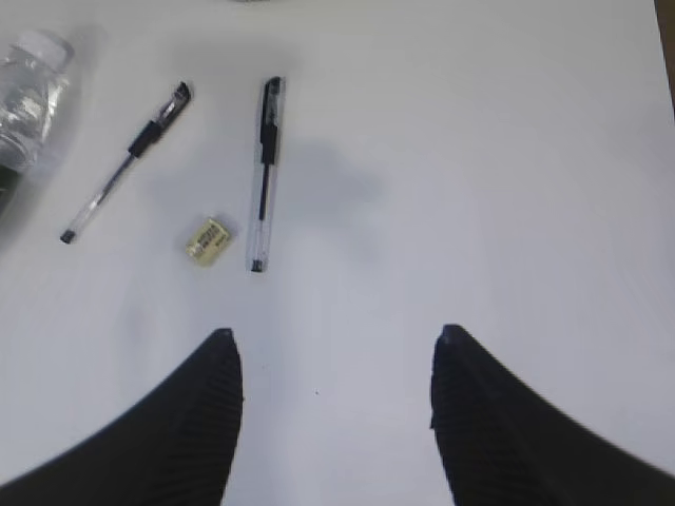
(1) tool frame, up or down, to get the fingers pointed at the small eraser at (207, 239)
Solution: You'd move down.
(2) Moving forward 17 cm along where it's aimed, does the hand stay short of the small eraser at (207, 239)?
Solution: yes
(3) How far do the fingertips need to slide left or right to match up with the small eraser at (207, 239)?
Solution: Approximately 9.0 cm to the left.
